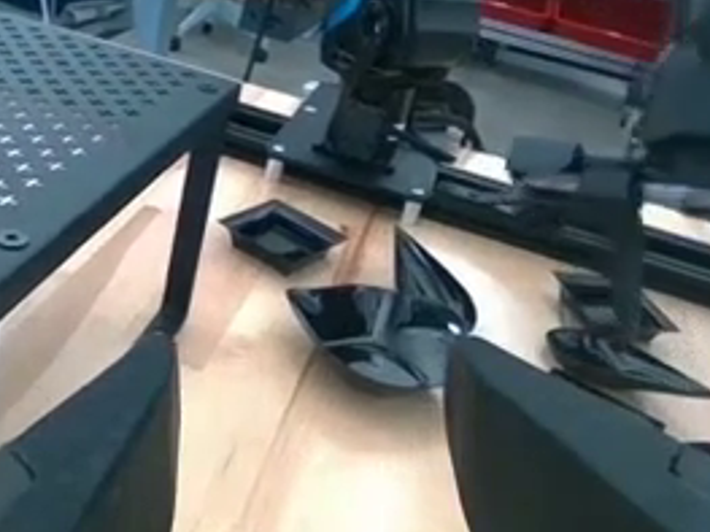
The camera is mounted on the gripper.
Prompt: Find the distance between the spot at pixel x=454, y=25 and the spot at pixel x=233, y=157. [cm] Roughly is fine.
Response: 19

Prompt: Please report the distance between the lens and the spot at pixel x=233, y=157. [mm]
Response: 679

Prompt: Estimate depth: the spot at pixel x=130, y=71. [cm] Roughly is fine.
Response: 38

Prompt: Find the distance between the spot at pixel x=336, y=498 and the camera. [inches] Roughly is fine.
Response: 15

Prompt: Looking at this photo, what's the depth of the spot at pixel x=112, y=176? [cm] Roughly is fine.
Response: 29

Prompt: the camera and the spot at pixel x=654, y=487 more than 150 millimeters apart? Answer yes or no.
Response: No.

